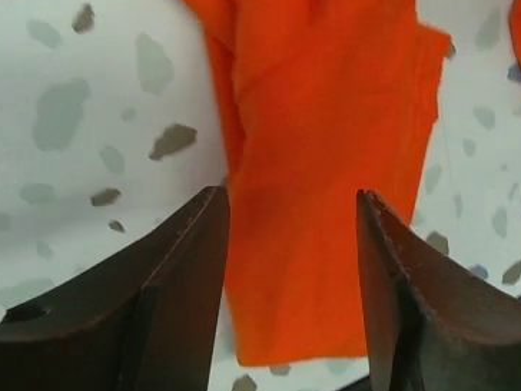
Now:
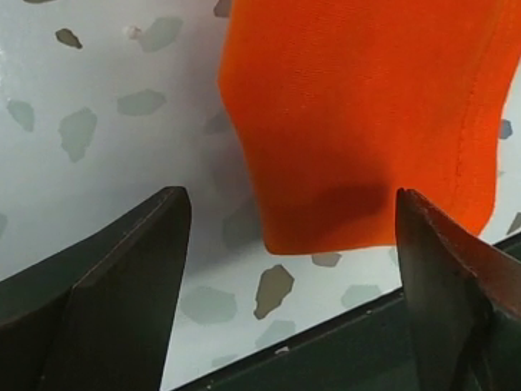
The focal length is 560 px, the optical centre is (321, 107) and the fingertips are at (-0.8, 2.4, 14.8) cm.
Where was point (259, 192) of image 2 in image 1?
[235, 320]
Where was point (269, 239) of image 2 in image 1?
[241, 355]
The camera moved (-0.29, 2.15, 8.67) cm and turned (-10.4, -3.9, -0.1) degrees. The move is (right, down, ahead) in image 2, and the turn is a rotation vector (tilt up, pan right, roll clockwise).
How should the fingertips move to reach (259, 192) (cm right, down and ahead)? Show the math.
Match in image 1: (235, 320)
Lens distortion: small, but the point shifts too little to triangulate reliably
Depth by eye ≈ 14.4 cm
Right of the camera = (x - centre x) * depth / focal length = (259 - 321) * 14.4 / 560 = -1.6 cm
Down from the camera = (y - centre y) * depth / focal length = (192 - 107) * 14.4 / 560 = 2.2 cm
Offset = (right, down, depth) - fingertips = (-1.6, 2.2, 14.4) - (-0.8, 2.4, 14.8) = (-0.8, -0.2, -0.4) cm
If I closed now, would that point be between the fingertips? yes
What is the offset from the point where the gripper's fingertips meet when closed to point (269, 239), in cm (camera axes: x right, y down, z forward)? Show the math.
Match in image 1: (241, 355)
Lens distortion: small, but the point shifts too little to triangulate reliably
Depth by eye ≈ 15.6 cm
Right of the camera = (x - centre x) * depth / focal length = (269 - 321) * 15.6 / 560 = -1.4 cm
Down from the camera = (y - centre y) * depth / focal length = (239 - 107) * 15.6 / 560 = 3.7 cm
Offset = (right, down, depth) - fingertips = (-1.4, 3.7, 15.6) - (-0.8, 2.4, 14.8) = (-0.6, 1.3, 0.8) cm
If I closed now, would that point be between the fingertips? maybe
